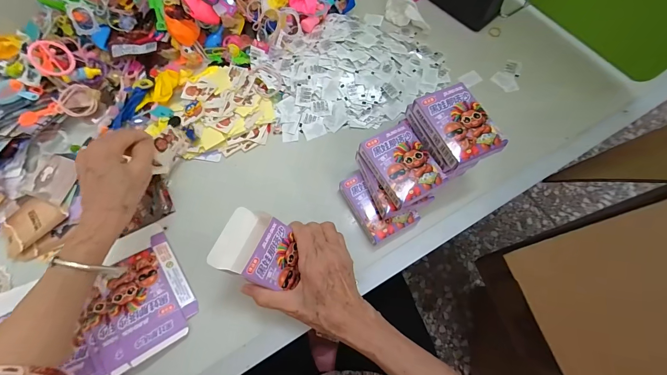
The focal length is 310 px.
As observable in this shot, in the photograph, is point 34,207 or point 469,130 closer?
point 469,130

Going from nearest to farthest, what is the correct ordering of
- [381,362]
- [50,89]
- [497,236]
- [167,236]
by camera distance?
[381,362]
[167,236]
[50,89]
[497,236]

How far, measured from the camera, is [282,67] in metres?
0.476

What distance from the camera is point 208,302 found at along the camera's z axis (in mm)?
385

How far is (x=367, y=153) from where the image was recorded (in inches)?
14.61

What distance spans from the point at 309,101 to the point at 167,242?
0.274 meters

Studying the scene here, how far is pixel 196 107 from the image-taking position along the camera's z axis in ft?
1.477

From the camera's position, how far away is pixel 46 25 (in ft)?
1.476

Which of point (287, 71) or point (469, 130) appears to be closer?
point (469, 130)

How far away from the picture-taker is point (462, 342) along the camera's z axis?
92.4 centimetres

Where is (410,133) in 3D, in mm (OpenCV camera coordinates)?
(93, -65, 377)

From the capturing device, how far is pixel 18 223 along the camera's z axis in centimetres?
40.6

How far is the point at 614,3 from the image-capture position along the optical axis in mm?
521

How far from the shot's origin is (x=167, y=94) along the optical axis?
1.521 feet

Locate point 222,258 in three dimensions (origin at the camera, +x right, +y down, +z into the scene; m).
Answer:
(-0.111, 0.071, 0.309)

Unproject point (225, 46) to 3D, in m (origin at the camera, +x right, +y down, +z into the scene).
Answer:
(-0.174, -0.227, 0.497)

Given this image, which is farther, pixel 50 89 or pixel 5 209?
pixel 50 89

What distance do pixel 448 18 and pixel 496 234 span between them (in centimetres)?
75.0

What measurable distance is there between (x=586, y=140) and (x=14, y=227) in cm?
77.9

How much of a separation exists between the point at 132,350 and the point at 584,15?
86.5cm

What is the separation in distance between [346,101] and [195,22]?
0.262 m

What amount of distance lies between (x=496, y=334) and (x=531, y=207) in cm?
48.7

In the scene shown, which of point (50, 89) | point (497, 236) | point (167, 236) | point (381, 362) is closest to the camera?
point (381, 362)
